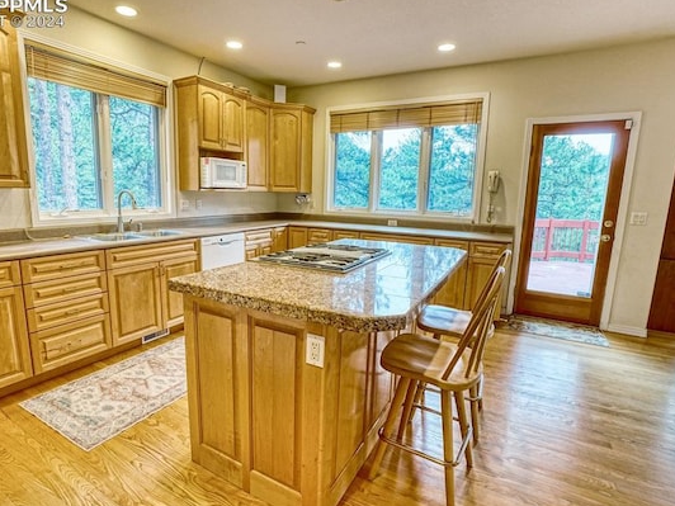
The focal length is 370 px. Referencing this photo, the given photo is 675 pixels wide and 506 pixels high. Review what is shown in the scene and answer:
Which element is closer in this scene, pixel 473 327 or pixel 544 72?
pixel 473 327

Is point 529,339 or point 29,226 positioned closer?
point 29,226

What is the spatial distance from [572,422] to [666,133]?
9.38ft

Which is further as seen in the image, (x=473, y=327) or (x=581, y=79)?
(x=581, y=79)

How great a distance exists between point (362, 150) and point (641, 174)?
112 inches

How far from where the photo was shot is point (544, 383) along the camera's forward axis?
9.02 ft

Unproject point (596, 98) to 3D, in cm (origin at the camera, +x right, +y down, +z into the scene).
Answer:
(245, -147, 368)

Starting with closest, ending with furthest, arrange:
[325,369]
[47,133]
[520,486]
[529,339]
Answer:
1. [325,369]
2. [520,486]
3. [47,133]
4. [529,339]

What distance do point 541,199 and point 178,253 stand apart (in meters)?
3.66

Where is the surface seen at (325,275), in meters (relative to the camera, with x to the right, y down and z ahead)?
(-0.06, 0.10, 1.70)

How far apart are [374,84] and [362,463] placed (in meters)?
4.12

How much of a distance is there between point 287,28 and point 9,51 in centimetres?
198

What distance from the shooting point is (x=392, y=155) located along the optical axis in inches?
183

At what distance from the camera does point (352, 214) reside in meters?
4.91

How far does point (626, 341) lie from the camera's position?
3.61 metres

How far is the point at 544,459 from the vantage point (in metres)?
1.97

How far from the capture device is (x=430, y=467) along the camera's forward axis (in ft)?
6.17

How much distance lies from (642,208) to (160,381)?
4441 millimetres

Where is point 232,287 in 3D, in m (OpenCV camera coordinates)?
(-0.42, 0.14, 1.45)

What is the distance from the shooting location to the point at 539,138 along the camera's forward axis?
392 cm

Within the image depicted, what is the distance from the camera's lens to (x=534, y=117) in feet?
12.8

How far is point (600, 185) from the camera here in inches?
150

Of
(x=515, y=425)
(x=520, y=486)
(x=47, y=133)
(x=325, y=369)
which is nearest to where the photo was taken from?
(x=325, y=369)
